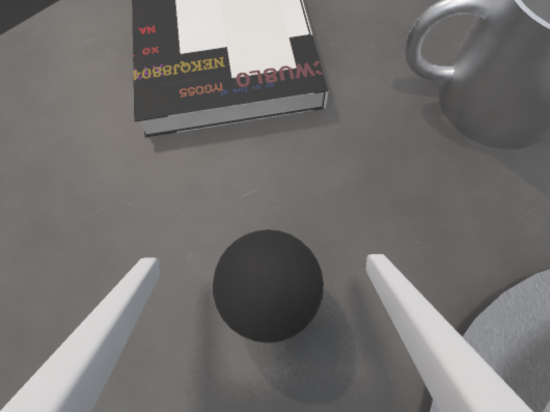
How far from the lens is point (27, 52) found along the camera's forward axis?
292mm

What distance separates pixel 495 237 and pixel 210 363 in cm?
18.6

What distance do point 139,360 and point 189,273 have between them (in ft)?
0.178

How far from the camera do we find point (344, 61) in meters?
0.276

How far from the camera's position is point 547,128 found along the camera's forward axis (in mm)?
220

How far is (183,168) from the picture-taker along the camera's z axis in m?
0.244

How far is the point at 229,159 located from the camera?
24.6 centimetres

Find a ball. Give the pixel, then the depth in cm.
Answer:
[268, 285], 15.5 cm

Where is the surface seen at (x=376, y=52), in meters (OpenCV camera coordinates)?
(0.079, -0.120, 0.279)

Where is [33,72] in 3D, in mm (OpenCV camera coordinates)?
(-191, -106, 283)

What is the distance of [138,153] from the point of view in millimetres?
250

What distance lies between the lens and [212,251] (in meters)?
0.220

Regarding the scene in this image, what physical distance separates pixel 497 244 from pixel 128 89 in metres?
0.279

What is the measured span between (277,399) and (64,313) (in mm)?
133

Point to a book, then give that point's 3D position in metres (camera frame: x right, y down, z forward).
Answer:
[220, 46], at (-0.040, -0.117, 0.261)

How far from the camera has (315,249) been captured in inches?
8.58

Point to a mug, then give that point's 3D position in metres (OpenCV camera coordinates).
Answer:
(522, 53), at (0.128, -0.078, 0.183)
